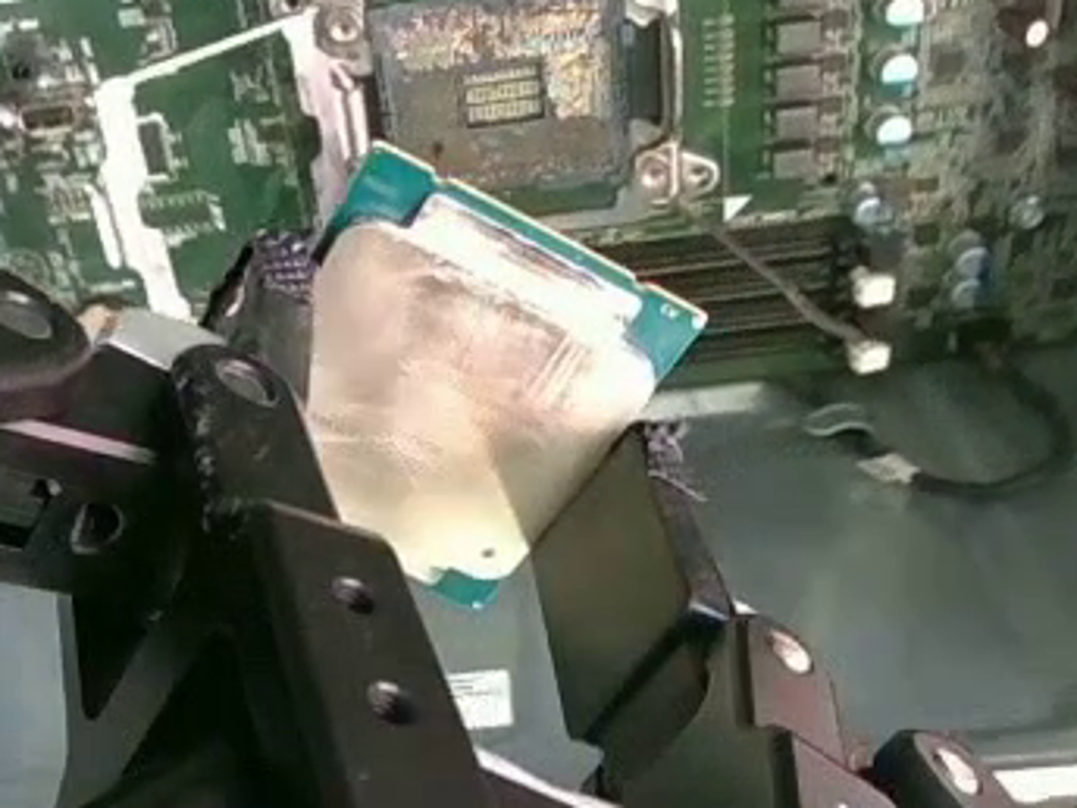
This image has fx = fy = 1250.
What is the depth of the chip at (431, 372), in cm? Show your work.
Actual size ≈ 4.1 cm
Edges: (309, 302), (594, 465)
Size in the image = √((594 - 309)² + (465 - 302)²) = 328 px
Distance = focal length × actual size / size in the image = 1250 × 4.1 / 328 = 15.6 cm
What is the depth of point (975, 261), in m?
0.314
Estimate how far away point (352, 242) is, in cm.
13.6
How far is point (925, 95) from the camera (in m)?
0.297
